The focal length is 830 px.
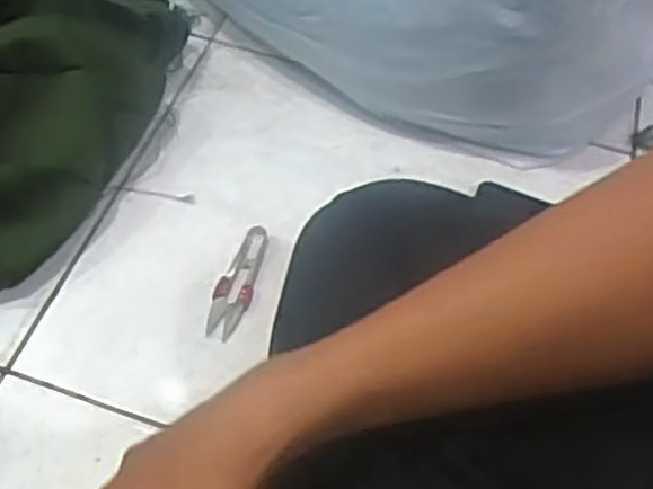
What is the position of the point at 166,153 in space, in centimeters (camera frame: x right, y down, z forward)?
(-13.5, -7.7, 69.2)

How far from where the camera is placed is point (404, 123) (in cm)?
73.3

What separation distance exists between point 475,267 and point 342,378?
72mm

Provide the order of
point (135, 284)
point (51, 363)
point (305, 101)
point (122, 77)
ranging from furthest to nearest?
1. point (305, 101)
2. point (122, 77)
3. point (135, 284)
4. point (51, 363)

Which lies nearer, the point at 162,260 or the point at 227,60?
the point at 162,260

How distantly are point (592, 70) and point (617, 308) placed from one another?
0.398 metres

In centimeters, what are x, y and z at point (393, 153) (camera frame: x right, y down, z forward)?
(5.6, -7.7, 72.6)

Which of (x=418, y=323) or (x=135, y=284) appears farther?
(x=135, y=284)

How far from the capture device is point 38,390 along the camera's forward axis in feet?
1.754

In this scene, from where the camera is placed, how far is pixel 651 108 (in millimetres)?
833

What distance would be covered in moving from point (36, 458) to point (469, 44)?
433 mm

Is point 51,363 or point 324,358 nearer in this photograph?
point 324,358

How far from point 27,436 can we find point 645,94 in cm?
64.3

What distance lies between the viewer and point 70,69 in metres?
0.642

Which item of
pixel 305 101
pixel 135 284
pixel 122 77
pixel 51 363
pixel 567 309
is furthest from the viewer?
pixel 305 101

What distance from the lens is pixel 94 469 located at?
1.650 feet

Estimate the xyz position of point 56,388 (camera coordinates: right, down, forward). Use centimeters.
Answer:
(-18.2, 9.7, 53.9)

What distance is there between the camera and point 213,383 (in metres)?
0.558

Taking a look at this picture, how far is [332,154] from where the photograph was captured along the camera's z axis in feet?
2.346

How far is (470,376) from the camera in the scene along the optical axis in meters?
0.341

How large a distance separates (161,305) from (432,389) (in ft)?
0.996

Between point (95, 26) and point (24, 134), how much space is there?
0.119 meters

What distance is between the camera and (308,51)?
2.389ft
